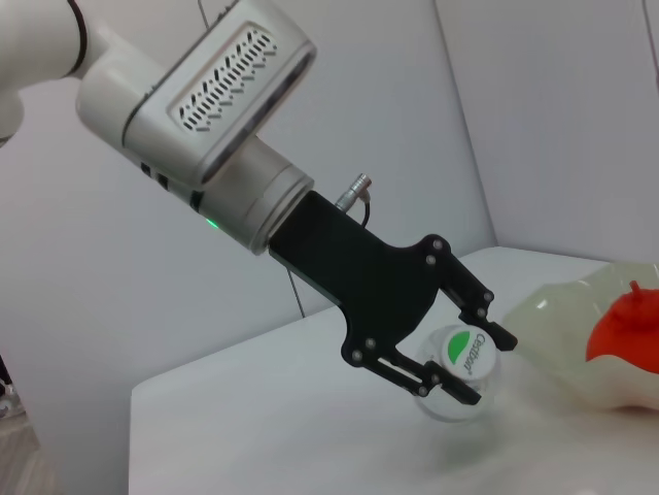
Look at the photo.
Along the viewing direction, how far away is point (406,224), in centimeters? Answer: 96.8 cm.
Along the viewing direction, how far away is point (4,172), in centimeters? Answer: 78.9 cm.
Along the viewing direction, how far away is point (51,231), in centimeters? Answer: 81.3 cm.
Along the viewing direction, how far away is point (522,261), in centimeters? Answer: 87.5 cm.
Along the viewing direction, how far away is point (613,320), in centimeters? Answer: 45.9 cm.
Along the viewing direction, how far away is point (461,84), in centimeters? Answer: 94.3 cm.
